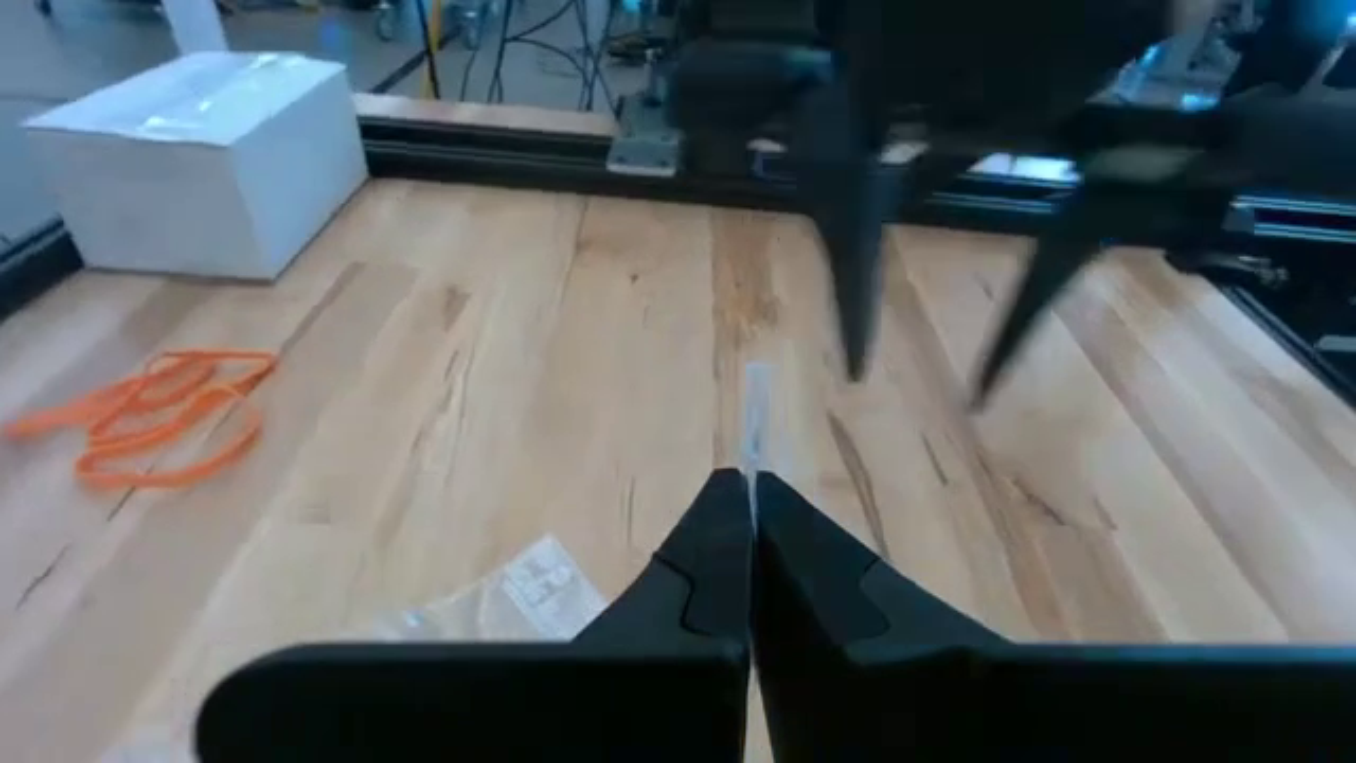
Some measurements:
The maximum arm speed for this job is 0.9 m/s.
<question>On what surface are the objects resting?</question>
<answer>The objects are resting on a light wooden tabletop.</answer>
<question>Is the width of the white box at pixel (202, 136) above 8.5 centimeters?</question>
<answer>yes</answer>
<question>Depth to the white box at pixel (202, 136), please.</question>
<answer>34.0 centimeters or so.</answer>
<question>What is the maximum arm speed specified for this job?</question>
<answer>The maximum arm speed is 0.9 m/s.</answer>
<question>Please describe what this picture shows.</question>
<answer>A wrist-camera view shows dark gripper fingers in the foreground, a second blurred dark gripper above, a white box, a tangled orange strap-like item and a clear plastic bag with a white label.</answer>
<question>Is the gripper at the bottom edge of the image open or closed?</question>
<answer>It is closed.</answer>
